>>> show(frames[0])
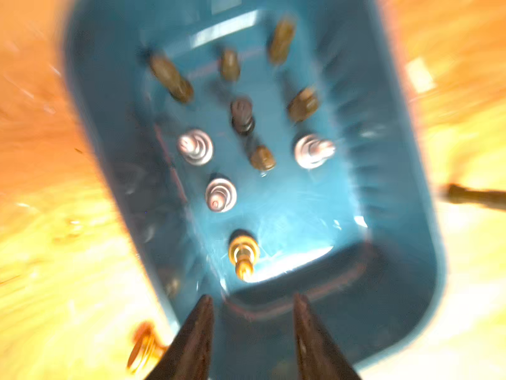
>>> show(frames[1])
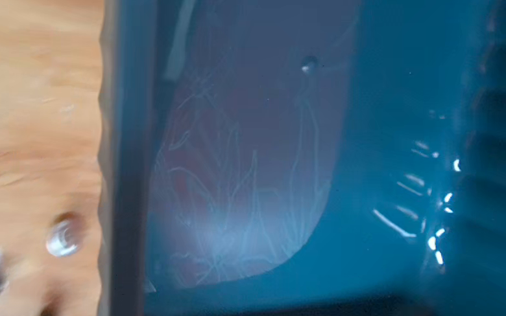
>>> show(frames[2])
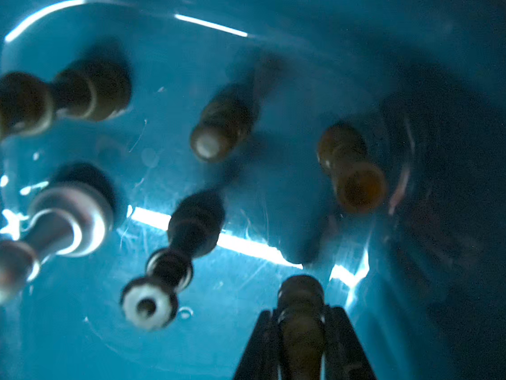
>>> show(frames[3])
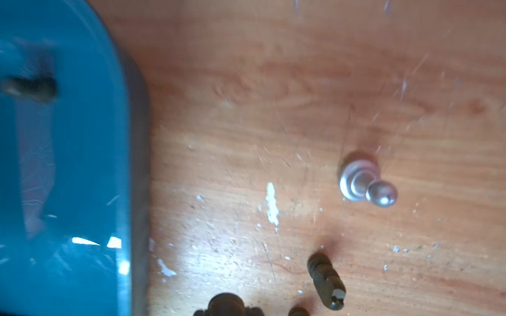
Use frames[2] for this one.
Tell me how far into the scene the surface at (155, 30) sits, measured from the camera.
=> Approximately 0.094 metres
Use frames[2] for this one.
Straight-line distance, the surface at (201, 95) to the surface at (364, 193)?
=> Approximately 0.060 metres
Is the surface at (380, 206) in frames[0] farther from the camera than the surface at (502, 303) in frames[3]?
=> No
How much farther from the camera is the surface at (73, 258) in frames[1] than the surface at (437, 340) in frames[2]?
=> 0.245 metres
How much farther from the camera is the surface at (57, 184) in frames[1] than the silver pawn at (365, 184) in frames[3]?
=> 0.162 metres
